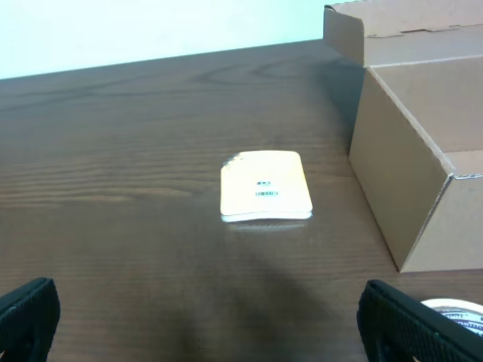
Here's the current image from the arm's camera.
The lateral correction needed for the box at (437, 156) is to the right.
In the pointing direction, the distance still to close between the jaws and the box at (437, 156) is 3.8 in.
